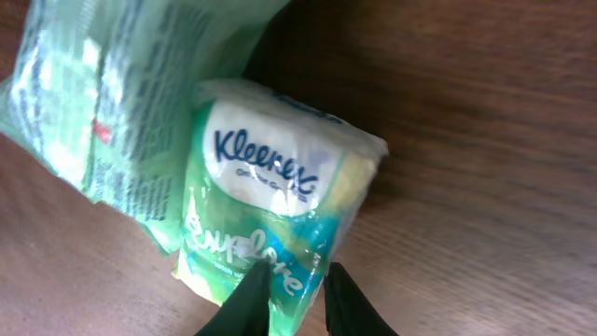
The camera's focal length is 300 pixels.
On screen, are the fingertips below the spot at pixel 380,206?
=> Yes.
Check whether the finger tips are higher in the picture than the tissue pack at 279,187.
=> No.
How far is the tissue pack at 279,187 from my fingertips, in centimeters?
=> Looks like 4 cm.
